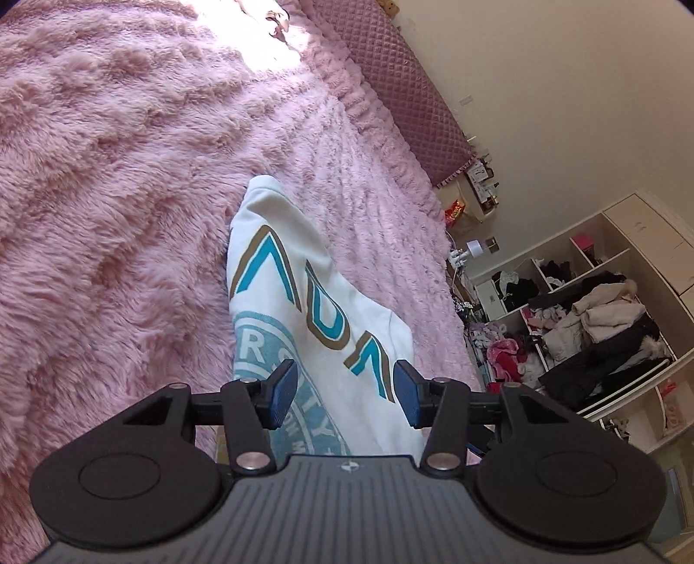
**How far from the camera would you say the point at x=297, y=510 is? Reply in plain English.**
Close to 0.05 metres.

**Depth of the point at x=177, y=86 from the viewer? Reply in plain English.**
The point at x=177, y=86 sits about 0.26 metres away.

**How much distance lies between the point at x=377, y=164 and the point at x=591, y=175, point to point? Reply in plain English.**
Looks like 2.27 metres.

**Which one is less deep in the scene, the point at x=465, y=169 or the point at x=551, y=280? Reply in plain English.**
the point at x=465, y=169

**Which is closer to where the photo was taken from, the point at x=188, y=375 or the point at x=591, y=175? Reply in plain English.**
It looks like the point at x=188, y=375 is nearer.

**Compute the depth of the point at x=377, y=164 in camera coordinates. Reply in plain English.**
Somewhere near 1.34 metres.

